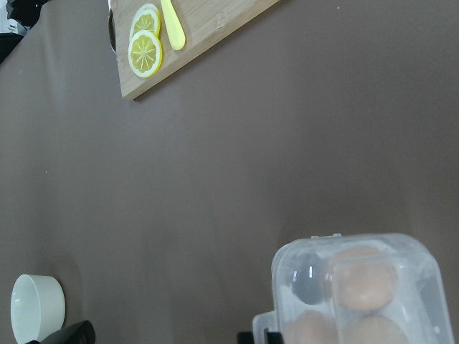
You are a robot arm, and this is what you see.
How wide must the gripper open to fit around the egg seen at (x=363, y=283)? 4.2 centimeters
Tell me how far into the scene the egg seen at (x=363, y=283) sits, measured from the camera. 22.0 centimeters
